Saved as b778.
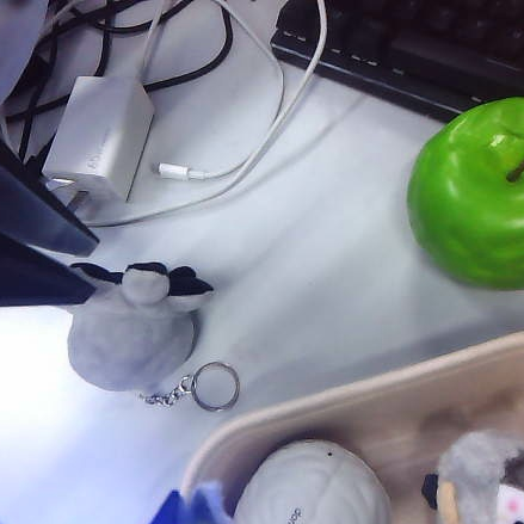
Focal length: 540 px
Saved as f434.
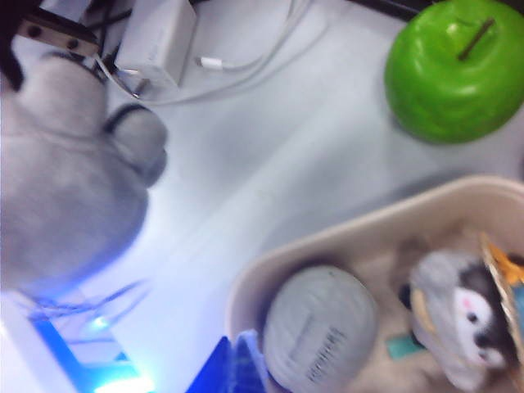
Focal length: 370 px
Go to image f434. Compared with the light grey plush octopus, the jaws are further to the right in the image.
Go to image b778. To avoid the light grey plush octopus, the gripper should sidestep right.
